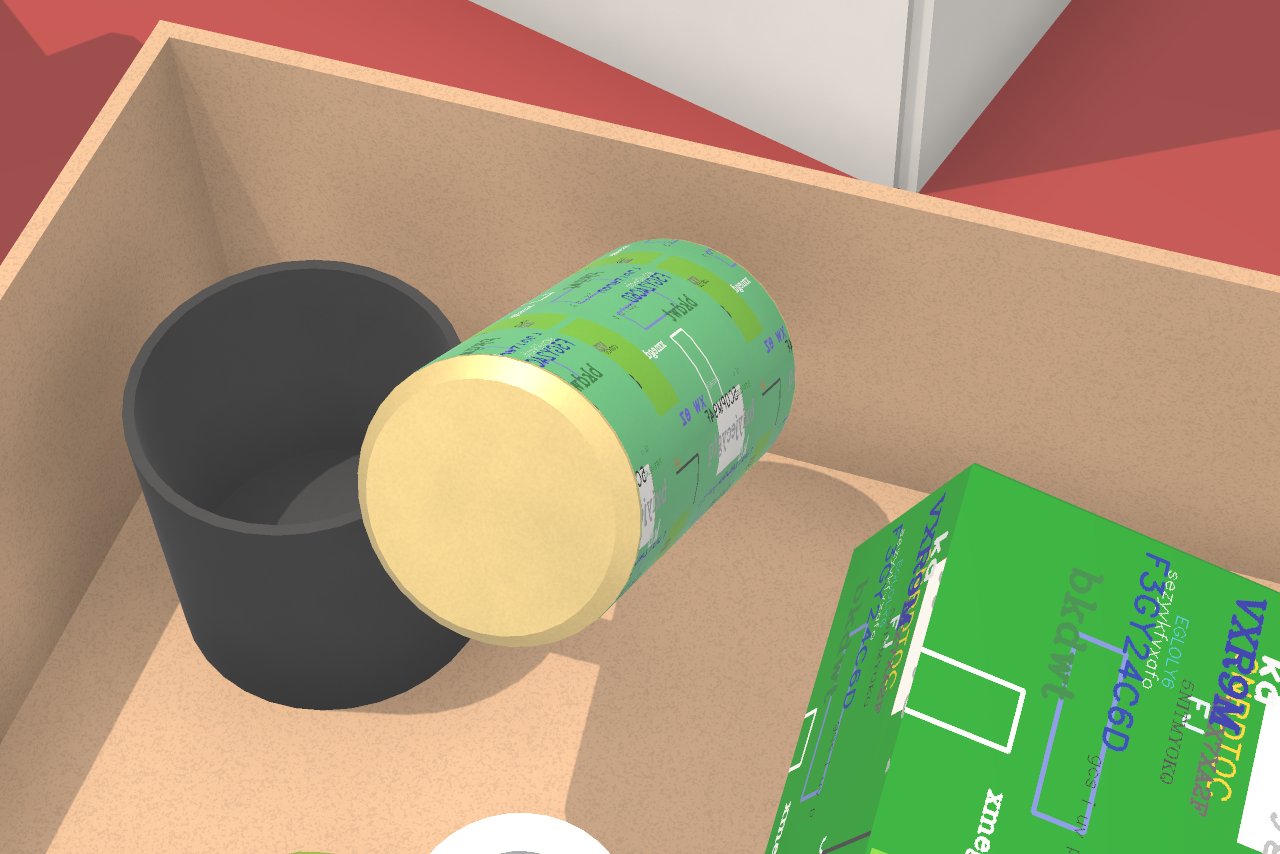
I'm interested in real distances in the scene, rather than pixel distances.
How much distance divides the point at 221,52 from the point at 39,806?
204 millimetres

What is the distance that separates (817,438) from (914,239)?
0.314 ft

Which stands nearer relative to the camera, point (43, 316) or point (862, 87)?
point (43, 316)

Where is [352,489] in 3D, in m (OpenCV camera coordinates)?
(-0.082, 0.018, 0.684)

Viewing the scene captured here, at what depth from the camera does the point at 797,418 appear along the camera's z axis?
67.5cm

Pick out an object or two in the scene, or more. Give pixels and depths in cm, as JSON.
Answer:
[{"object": "can", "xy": [574, 441], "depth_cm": 49.9}]

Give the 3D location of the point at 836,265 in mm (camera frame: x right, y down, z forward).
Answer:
(51, -42, 618)

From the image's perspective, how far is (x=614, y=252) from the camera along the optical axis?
0.602 m

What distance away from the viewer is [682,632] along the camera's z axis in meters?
0.657

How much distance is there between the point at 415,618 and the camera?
0.625 meters

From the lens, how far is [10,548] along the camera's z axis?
619 mm

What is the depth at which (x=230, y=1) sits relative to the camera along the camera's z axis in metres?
0.816

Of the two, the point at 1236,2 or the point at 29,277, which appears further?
the point at 1236,2

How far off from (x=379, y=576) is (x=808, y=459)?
0.478 ft

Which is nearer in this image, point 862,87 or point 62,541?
point 62,541

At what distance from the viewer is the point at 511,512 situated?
1.670 ft

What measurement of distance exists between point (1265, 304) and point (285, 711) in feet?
0.907

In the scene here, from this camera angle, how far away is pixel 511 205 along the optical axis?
0.642 meters
